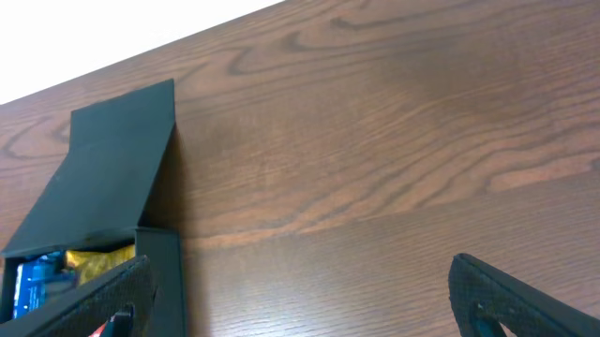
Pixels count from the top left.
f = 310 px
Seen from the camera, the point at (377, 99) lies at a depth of 0.391 meters.
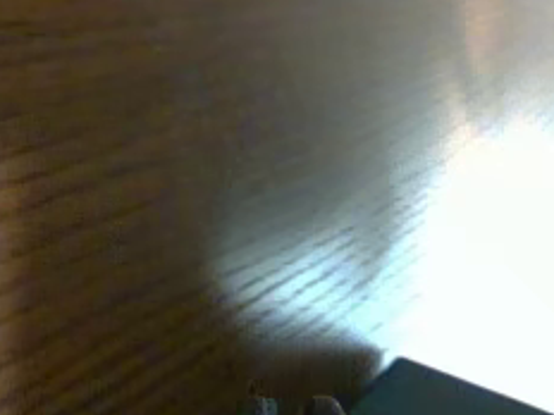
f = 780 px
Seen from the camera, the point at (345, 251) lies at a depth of 0.249 meters.
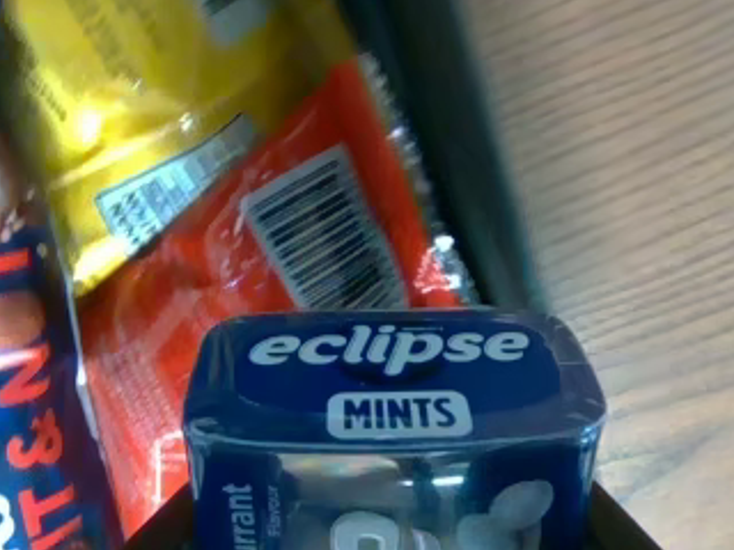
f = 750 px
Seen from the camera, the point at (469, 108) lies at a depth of 0.174 meters.
